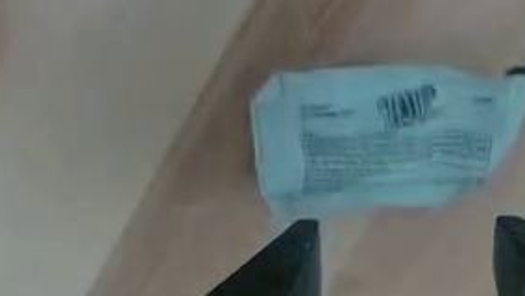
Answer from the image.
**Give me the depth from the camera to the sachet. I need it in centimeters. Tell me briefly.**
Roughly 13.1 cm from the viewpoint.

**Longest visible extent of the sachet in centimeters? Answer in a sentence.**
It comes to about 6.0 cm.

